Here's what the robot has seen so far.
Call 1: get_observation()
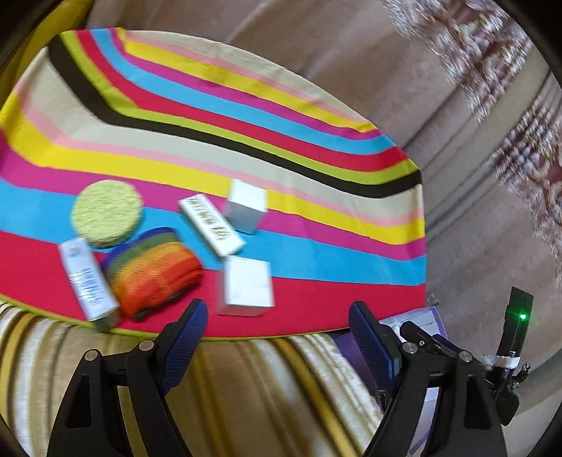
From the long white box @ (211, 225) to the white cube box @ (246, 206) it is 4.1 centimetres.
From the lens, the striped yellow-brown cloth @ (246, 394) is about 12.2 centimetres away.
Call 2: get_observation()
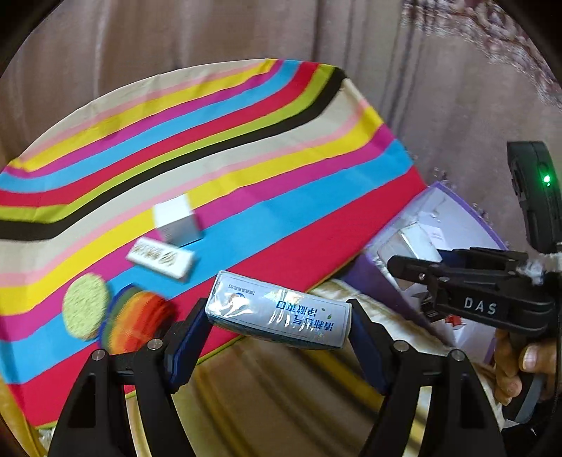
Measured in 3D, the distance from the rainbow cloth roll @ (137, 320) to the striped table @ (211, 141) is 37.9 centimetres.
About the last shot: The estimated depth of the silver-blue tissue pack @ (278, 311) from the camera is 9.8 centimetres.
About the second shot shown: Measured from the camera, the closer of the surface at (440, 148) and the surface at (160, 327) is the surface at (160, 327).
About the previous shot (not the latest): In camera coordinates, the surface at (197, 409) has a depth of 9.7 centimetres.
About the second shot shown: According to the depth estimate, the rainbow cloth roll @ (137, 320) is 14.2 centimetres from the camera.
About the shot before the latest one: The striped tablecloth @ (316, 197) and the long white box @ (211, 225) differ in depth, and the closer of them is the long white box.
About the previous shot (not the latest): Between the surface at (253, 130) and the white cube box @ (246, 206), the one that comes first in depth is the white cube box @ (246, 206).
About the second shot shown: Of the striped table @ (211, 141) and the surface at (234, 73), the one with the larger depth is the surface at (234, 73).
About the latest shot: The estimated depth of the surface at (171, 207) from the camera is 21.2 centimetres.
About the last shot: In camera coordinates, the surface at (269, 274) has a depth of 21.8 centimetres.
